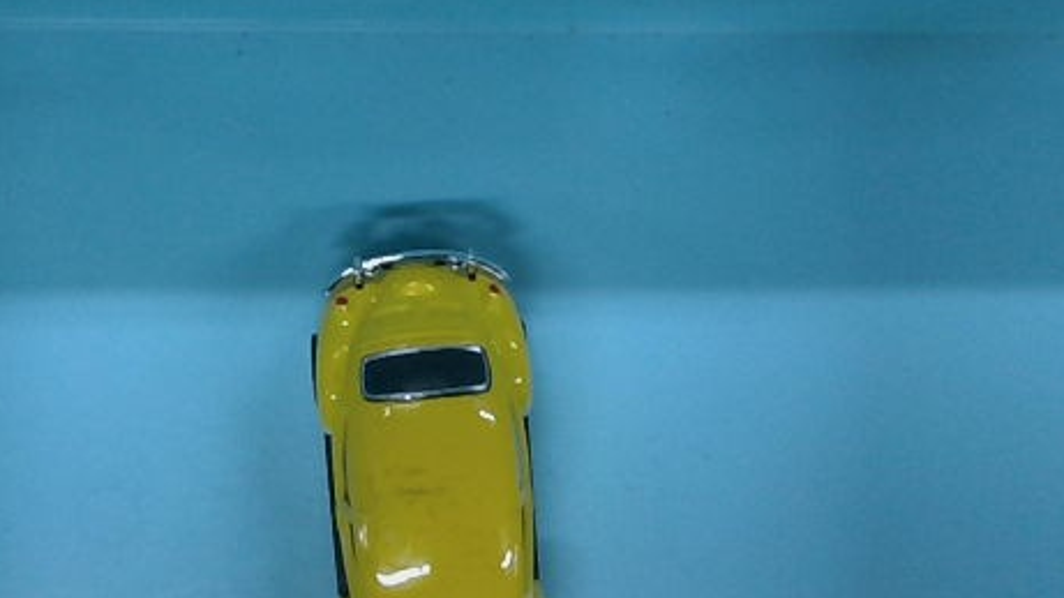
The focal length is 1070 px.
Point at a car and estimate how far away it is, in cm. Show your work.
Position in the image: (425, 564)
Opposite edges: (333, 506), (531, 489)
Size in pixels = sqrt((531 - 333)^2 + (506 - 489)^2) = 199 px
Physical size ≈ 4.0 cm
Distance from the camera = focal length * physical size / size in pixels = 1070 * 4.0 / 199 = 21.5 cm
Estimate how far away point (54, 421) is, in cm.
23.8
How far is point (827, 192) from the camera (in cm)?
23.9
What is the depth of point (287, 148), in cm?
23.4
